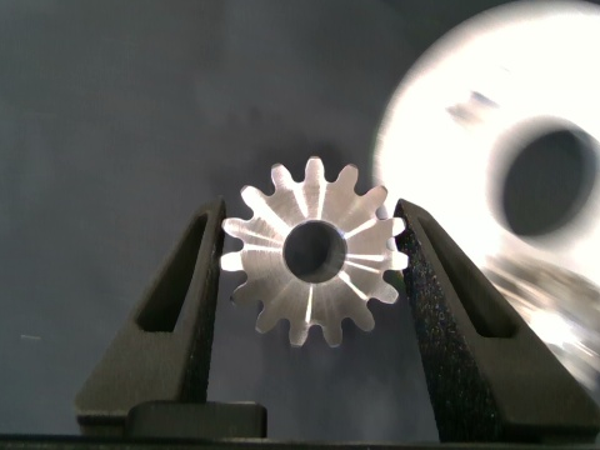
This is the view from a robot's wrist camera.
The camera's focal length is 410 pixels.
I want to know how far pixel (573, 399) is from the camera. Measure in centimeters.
7.0
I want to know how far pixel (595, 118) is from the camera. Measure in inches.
7.2
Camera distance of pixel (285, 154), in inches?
6.9
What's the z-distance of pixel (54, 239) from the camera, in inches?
6.7
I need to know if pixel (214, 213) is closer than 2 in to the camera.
Nope.
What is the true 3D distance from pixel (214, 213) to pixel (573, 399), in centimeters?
8.5
